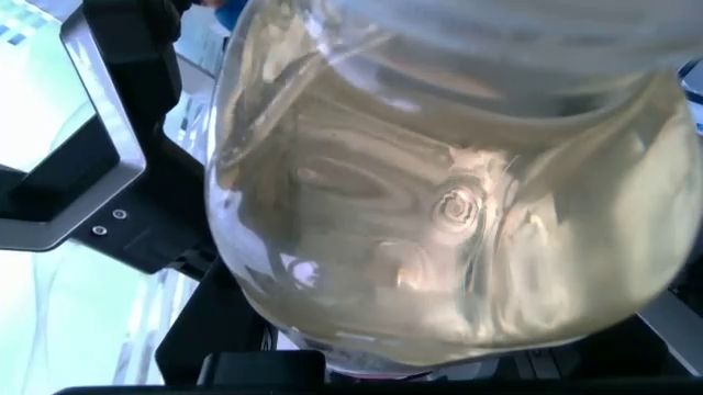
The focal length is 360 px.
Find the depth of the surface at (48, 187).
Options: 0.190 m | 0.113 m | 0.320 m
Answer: 0.190 m
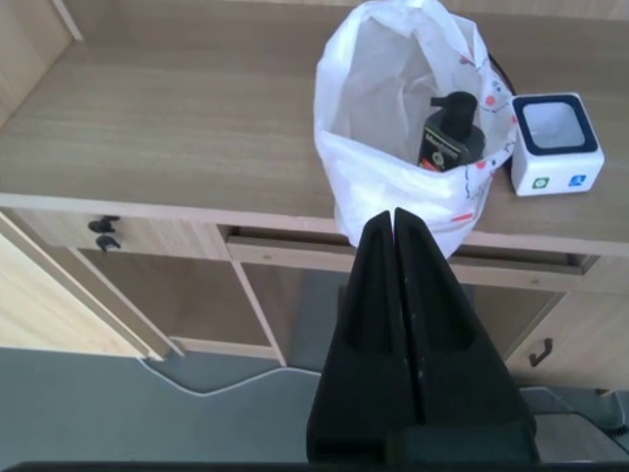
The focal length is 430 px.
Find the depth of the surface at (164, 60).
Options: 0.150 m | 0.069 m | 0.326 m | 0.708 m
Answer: 0.708 m
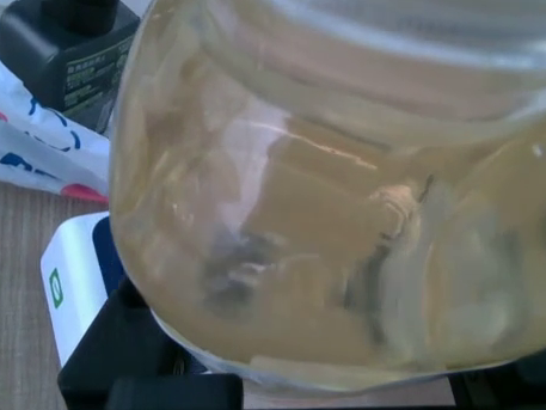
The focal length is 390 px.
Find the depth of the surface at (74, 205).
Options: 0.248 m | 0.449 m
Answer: 0.248 m
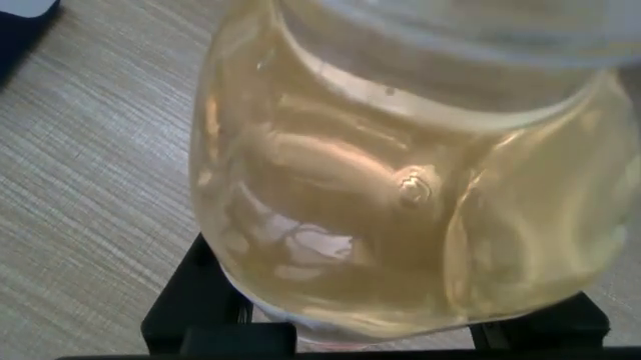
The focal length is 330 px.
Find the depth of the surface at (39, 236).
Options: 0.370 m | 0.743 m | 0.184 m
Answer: 0.184 m
